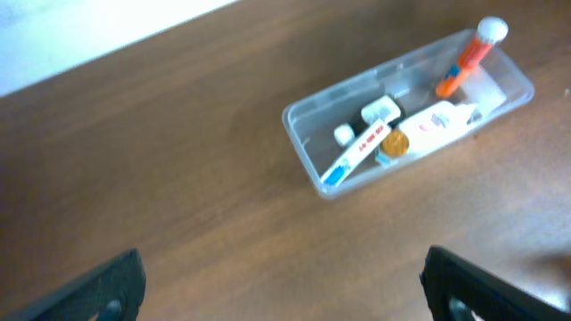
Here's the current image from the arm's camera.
**Question:** what is distance of the spot at (177, 46) to the camera
[m]
**Answer:** 0.574 m

**Question:** At what distance from the camera does the spot at (204, 28) appear (m)?
**Answer:** 0.586 m

**Question:** How far away does the spot at (357, 79) sit from the point where this was shot (m)?
**Answer:** 0.405 m

**Question:** Find the distance between the spot at (340, 70) and the camera. [m]
**Answer:** 0.528 m

**Question:** How long would a straight line from the spot at (177, 46) to the spot at (250, 94) be (m)?
**Answer:** 0.193 m

